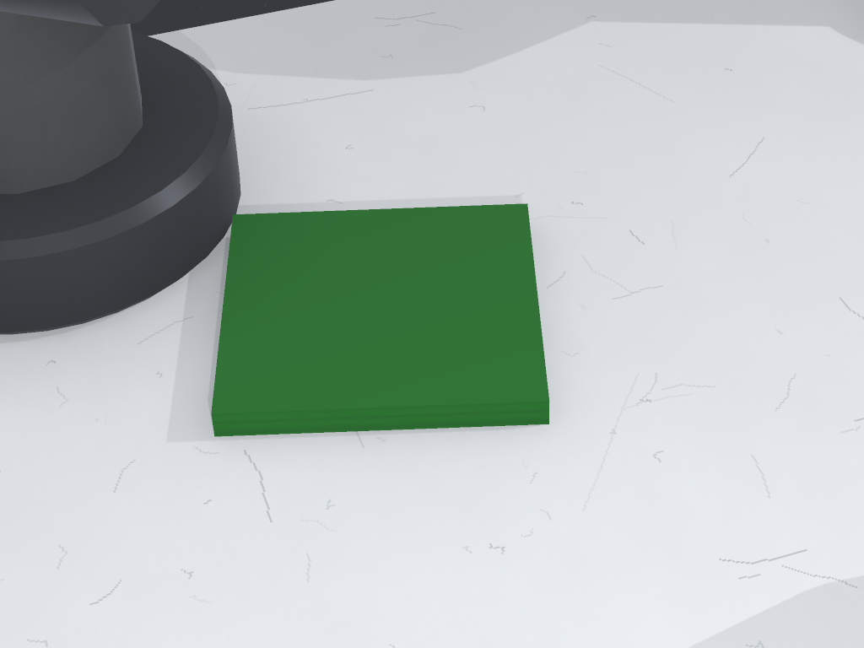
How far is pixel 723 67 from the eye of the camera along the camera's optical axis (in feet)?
2.112

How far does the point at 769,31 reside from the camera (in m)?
0.662

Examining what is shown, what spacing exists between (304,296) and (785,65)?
8.57 inches

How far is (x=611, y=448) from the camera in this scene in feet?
1.611

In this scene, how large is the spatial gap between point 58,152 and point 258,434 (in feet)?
0.355

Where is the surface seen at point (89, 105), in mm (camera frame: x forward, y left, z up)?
(529, 103, 66)

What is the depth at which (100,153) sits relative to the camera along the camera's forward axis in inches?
21.32

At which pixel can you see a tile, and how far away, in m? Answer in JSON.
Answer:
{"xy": [380, 322], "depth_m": 0.522}

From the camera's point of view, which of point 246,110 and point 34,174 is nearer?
point 34,174

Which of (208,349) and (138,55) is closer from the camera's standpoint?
(208,349)

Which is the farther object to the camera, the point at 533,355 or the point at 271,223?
the point at 271,223

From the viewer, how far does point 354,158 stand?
23.82 inches

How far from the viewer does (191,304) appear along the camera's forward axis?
0.546 metres

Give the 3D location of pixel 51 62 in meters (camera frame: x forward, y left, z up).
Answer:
(0.512, 0.110, 0.076)

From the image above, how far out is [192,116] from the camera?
0.564 meters

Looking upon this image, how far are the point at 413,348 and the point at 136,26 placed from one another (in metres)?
1.562

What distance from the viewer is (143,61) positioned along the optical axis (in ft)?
1.939

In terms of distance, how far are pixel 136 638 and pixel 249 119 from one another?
0.237 meters
